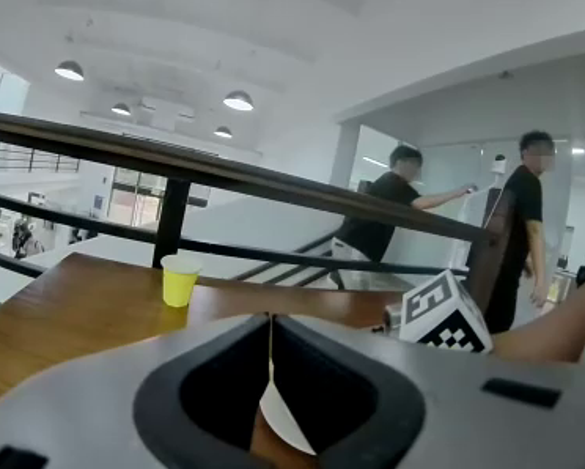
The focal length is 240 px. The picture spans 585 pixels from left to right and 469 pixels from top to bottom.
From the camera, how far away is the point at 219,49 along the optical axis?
10.657 feet

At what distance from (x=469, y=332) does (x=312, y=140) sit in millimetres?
3799

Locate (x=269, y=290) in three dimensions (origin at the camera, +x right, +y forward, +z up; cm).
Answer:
(-5.5, 58.4, -13.8)

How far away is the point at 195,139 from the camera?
16.977 feet

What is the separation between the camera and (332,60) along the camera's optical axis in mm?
3018

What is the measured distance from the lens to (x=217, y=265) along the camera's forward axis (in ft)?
6.137

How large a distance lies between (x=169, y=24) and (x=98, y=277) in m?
4.429

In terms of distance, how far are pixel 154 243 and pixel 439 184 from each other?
4.092 meters

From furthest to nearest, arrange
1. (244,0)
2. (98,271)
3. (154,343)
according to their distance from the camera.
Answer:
(244,0)
(98,271)
(154,343)

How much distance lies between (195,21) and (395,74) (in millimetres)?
3184

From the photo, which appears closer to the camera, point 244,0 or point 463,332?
point 463,332

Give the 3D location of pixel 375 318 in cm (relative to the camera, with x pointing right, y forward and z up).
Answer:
(19.8, 56.1, -20.4)

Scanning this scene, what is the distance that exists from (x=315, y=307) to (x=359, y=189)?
210.5 centimetres

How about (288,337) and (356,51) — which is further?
(356,51)

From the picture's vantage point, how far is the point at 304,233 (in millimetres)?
2437

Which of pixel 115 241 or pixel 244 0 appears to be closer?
pixel 115 241

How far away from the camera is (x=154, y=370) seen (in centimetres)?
5.8

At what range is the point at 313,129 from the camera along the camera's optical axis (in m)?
3.586

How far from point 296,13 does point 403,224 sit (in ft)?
11.290

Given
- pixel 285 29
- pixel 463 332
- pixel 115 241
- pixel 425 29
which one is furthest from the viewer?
pixel 285 29

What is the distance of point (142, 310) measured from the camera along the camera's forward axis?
348 mm

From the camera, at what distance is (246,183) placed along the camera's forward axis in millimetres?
582

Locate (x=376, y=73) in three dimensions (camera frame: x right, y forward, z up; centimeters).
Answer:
(97.2, 221.2, 173.4)
